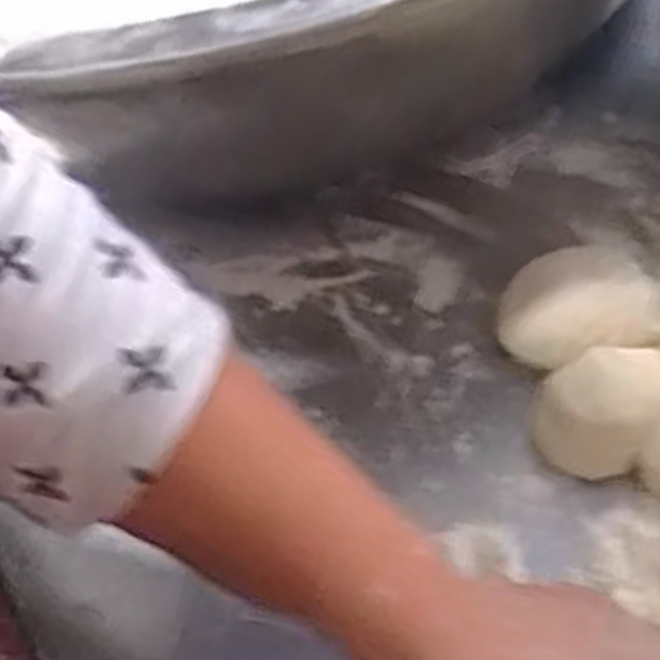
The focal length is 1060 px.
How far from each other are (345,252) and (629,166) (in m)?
0.144

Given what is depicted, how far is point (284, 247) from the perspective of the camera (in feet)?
1.712

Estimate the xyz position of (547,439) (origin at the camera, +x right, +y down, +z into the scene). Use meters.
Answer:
(0.091, 0.045, 0.437)

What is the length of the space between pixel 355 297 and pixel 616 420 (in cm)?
14.5

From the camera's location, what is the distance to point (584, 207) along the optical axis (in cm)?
51.3

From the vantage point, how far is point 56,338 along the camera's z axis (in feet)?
0.957

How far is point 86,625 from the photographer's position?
17.28 inches

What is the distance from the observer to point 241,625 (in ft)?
1.403

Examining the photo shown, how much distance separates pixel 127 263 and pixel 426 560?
0.120 m

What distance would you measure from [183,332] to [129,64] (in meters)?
0.088

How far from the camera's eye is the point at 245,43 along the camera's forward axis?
0.341 m

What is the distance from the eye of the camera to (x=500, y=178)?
52.8 cm

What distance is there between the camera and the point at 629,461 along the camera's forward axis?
42.1cm

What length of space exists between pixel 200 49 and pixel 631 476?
0.230 m

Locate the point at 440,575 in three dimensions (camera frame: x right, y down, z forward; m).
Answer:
(0.034, 0.075, 0.318)

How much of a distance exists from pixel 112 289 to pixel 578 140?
0.989ft

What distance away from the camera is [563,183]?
521 millimetres

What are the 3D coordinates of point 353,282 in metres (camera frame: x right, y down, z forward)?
(0.012, -0.021, 0.508)
